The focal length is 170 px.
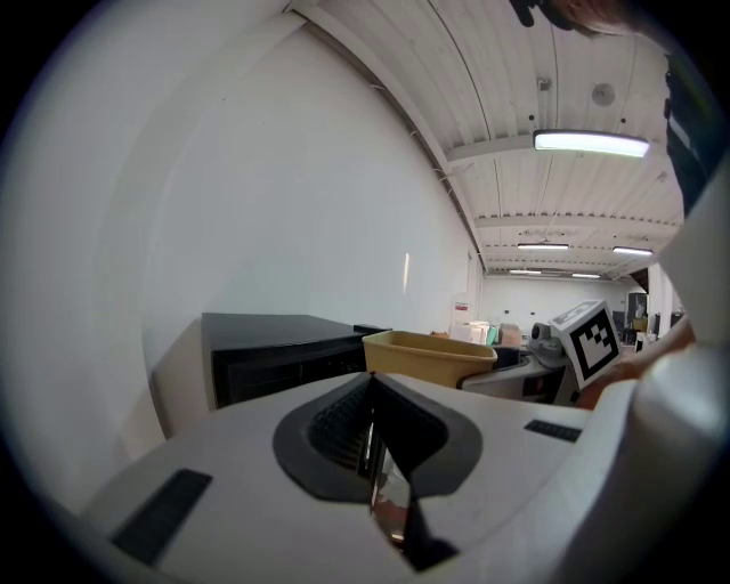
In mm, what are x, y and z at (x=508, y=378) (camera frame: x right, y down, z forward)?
(124, 78, 119)

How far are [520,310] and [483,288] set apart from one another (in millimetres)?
1406

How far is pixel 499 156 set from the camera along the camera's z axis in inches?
51.02

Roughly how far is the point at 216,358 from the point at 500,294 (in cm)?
625.3

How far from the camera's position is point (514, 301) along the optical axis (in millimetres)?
4396

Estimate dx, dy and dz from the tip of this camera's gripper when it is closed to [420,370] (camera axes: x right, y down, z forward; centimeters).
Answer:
(4.7, 3.3, 6.2)

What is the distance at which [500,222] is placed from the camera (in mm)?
2808

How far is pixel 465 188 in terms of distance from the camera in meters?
2.232

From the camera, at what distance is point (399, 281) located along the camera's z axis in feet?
4.028

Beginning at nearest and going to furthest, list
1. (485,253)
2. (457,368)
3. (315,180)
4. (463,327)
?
(457,368) → (315,180) → (463,327) → (485,253)

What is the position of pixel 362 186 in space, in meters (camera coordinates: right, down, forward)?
(-0.041, -0.585, 0.873)

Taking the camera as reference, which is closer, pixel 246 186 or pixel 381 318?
pixel 246 186

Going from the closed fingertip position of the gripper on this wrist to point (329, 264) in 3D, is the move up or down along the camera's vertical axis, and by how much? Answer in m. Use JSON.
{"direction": "up", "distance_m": 0.174}

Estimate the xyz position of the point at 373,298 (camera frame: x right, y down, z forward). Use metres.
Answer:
(0.024, 0.044, 1.008)

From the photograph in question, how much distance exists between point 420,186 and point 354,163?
92.8 centimetres

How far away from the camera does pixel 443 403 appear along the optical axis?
6.4 cm

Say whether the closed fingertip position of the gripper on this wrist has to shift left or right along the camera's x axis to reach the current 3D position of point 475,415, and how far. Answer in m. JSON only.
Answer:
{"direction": "right", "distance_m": 0.033}

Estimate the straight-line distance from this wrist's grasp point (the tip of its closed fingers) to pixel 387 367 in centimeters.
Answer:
9.9

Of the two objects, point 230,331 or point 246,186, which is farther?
point 246,186

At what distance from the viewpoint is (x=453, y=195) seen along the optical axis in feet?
7.665

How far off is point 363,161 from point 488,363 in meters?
1.113

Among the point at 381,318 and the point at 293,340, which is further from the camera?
the point at 381,318

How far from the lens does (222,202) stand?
0.401 metres

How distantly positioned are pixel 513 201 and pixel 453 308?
2.156m

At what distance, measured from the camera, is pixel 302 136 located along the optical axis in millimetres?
570

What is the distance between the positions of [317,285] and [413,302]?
0.941m

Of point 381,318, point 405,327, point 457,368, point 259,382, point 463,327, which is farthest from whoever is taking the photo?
point 463,327
